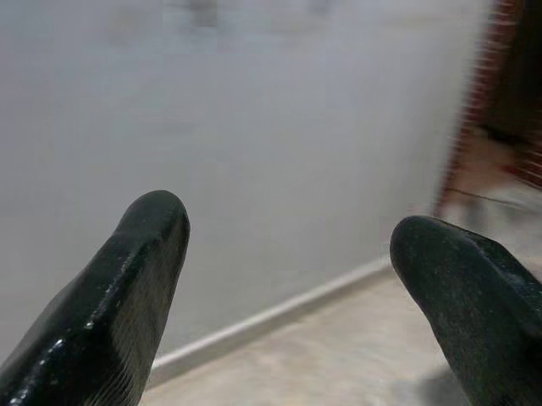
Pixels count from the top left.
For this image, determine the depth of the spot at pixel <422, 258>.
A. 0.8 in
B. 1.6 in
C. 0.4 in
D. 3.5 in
D. 3.5 in
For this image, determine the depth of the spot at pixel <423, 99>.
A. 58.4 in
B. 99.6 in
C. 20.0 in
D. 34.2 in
D. 34.2 in
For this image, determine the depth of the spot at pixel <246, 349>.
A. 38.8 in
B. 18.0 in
A. 38.8 in
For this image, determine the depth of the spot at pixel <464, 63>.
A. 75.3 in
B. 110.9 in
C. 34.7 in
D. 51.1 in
C. 34.7 in
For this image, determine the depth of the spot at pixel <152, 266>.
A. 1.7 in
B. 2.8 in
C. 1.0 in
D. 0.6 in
B. 2.8 in
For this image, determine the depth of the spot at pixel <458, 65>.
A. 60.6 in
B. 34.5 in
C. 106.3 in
B. 34.5 in
